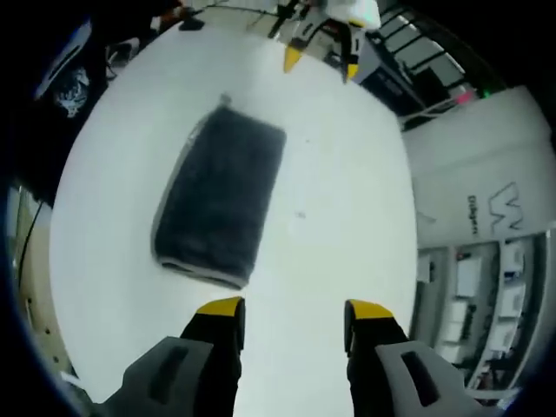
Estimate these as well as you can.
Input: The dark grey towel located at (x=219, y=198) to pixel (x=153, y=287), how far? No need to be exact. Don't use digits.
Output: Twenty-one centimetres
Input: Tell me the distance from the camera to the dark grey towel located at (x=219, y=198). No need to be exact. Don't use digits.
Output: Thirty-one centimetres
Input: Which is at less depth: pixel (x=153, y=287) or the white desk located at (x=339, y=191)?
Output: Pixel (x=153, y=287)
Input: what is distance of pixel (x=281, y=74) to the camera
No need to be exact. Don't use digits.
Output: Forty-seven centimetres
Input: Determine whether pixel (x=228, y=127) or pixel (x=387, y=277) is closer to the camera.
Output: Pixel (x=228, y=127)
